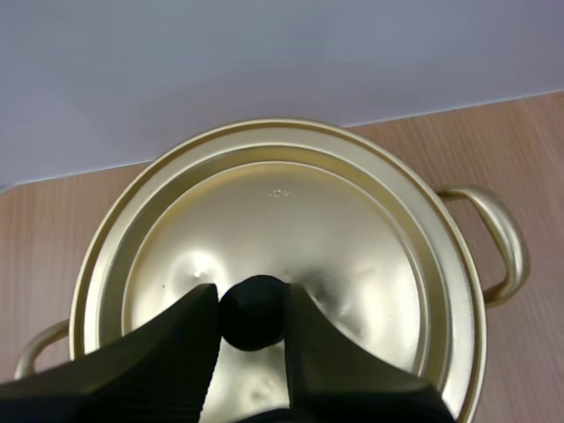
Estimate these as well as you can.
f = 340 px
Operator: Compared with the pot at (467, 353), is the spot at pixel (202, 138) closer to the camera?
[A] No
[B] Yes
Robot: [A] No
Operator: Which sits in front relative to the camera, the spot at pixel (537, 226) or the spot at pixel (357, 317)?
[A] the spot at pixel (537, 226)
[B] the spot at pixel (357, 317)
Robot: [B] the spot at pixel (357, 317)
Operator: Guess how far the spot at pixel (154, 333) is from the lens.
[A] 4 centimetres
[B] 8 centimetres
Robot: [B] 8 centimetres
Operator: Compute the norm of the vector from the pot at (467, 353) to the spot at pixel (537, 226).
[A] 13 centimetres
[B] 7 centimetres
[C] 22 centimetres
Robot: [A] 13 centimetres
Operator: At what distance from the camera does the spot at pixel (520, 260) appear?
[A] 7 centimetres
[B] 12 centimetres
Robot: [B] 12 centimetres
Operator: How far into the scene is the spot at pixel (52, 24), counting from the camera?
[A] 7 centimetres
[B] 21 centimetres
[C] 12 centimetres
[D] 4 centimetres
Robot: [C] 12 centimetres
